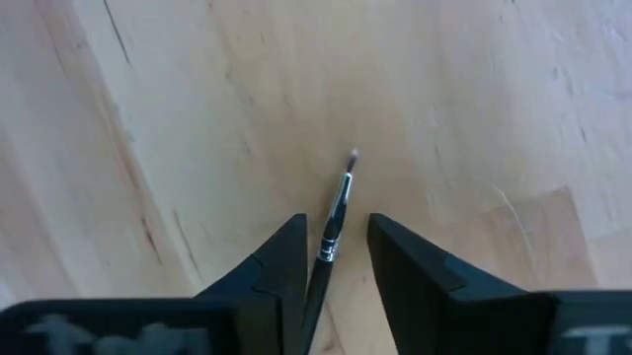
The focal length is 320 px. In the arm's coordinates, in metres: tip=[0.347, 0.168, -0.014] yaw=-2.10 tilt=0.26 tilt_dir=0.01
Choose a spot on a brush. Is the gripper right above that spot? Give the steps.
Brush: pixel (336, 213)
Where the gripper would land: (344, 228)
Offset right in the image ≈ -0.004 m
Offset up in the image ≈ 0.006 m
Image right, in the arm's axes = (cos(yaw), sin(yaw)) = (cos(-2.10), sin(-2.10)) = (-0.505, -0.863)
Image up, in the arm's axes = (-sin(yaw), cos(yaw)) = (0.863, -0.505)
Move = offset right × image right + offset up × image up = -0.004 × (-0.505, -0.863) + 0.006 × (0.863, -0.505) = (0.007, 0.000) m
New position = tip + move = (0.347, 0.168) + (0.007, 0.000) = (0.354, 0.168) m
Distance to move = √(0.007² + 0.000²) = 0.007 m
Lined up (within 0.02 m)? 0.007 < 0.02, so yes
